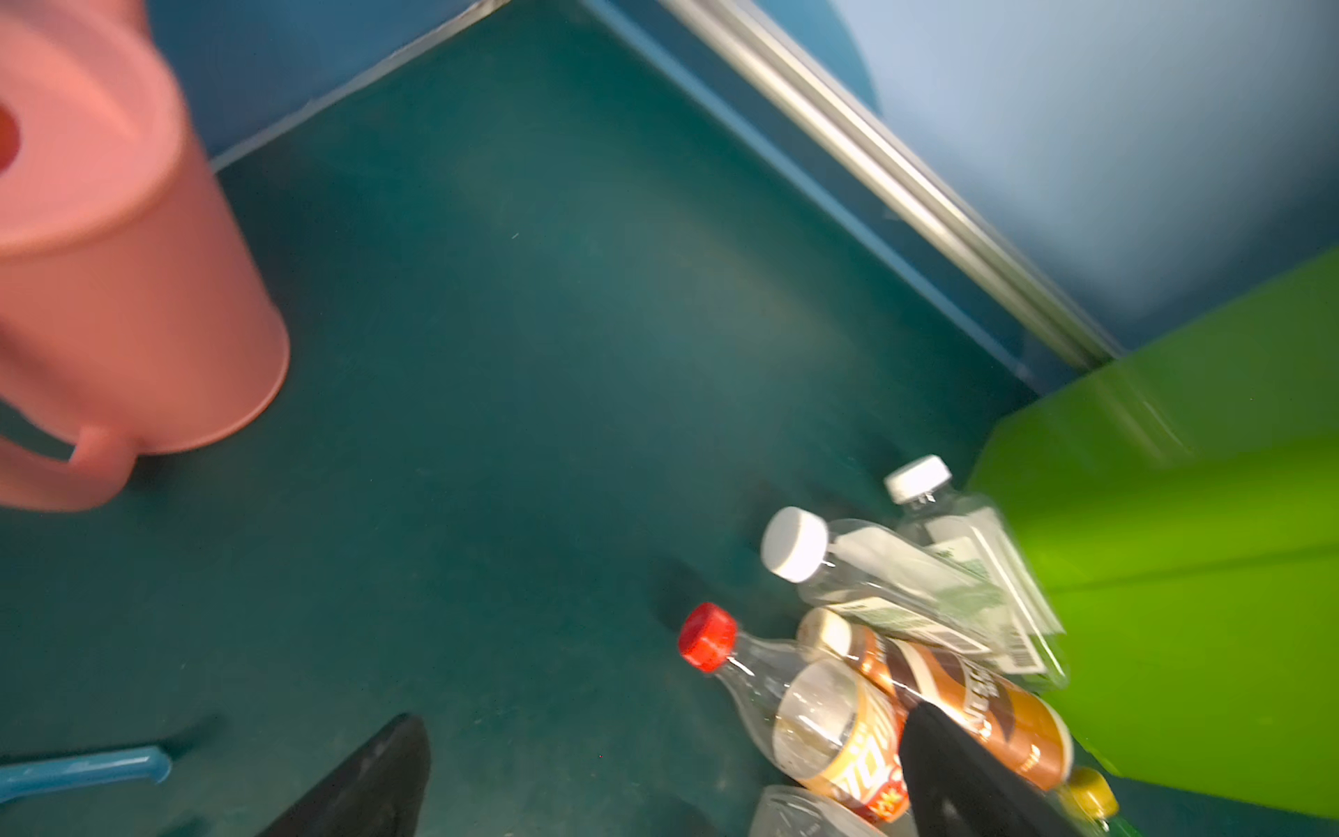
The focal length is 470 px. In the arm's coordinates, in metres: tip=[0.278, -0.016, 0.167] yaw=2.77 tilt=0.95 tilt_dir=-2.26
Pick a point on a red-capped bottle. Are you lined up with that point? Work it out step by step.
Red-capped bottle: pixel (820, 722)
Going straight down, the gripper lands at: (519, 703)
Error right in the image ≈ 0.133 m
Error up in the image ≈ -0.009 m
Image right, in the arm's axes = (cos(yaw), sin(yaw)) = (cos(2.77), sin(2.77)) = (-0.932, 0.363)
Image up, in the arm's axes = (-sin(yaw), cos(yaw)) = (-0.363, -0.932)
Move = error right * image right + error up * image up = 0.133 * (-0.932, 0.363) + (-0.009) * (-0.363, -0.932) = (-0.121, 0.057) m
Goal = tip + move = (0.278, -0.016) + (-0.121, 0.057) = (0.157, 0.041) m
Length of the move = sqrt((-0.121)^2 + 0.057^2) = 0.134 m
Lined up (within 0.02 m)? 0.134 >= 0.02, so no
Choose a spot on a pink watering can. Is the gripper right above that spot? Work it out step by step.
Pink watering can: pixel (141, 326)
Going straight down, the gripper lands at: (519, 703)
Error right in the image ≈ -0.141 m
Error up in the image ≈ 0.104 m
Image right, in the arm's axes = (cos(yaw), sin(yaw)) = (cos(2.77), sin(2.77)) = (-0.932, 0.363)
Image up, in the arm's axes = (-sin(yaw), cos(yaw)) = (-0.363, -0.932)
Move = error right * image right + error up * image up = -0.141 * (-0.932, 0.363) + 0.104 * (-0.363, -0.932) = (0.094, -0.148) m
Goal = tip + move = (0.278, -0.016) + (0.094, -0.148) = (0.372, -0.164) m
Length of the move = sqrt(0.094^2 + (-0.148)^2) = 0.175 m
Lined up (within 0.02 m)? 0.175 >= 0.02, so no
